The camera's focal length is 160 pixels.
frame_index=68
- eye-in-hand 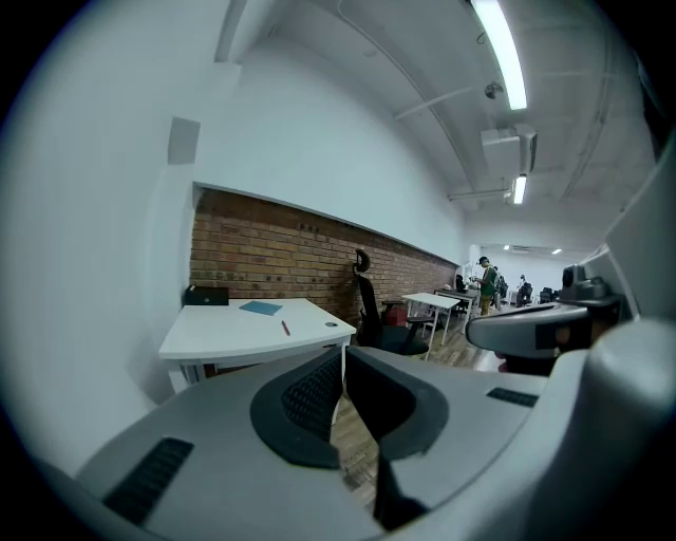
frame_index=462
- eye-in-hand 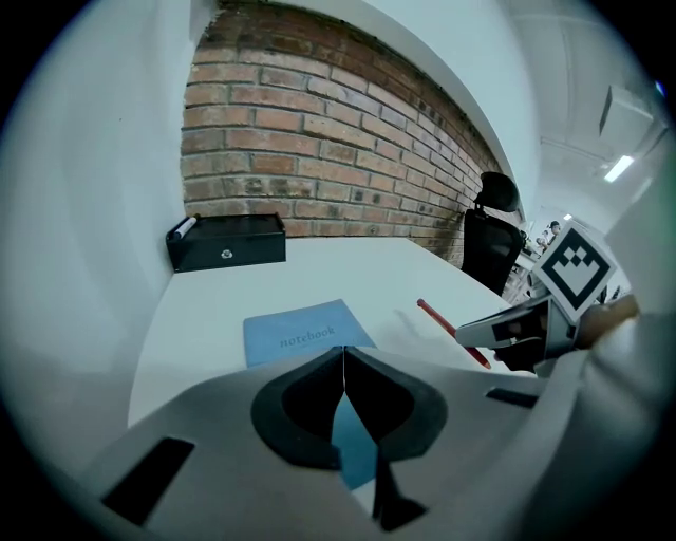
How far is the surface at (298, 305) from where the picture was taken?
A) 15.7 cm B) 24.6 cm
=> B) 24.6 cm
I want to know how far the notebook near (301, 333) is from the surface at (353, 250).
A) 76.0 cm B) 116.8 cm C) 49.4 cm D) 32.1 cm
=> D) 32.1 cm
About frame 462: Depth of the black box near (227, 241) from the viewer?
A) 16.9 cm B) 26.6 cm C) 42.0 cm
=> B) 26.6 cm
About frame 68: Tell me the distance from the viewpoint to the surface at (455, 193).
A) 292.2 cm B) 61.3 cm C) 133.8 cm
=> A) 292.2 cm
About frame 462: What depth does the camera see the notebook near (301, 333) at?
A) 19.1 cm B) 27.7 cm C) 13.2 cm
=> A) 19.1 cm
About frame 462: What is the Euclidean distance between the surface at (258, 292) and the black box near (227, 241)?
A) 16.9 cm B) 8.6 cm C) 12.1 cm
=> C) 12.1 cm
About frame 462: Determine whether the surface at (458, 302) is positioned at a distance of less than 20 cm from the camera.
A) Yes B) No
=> B) No
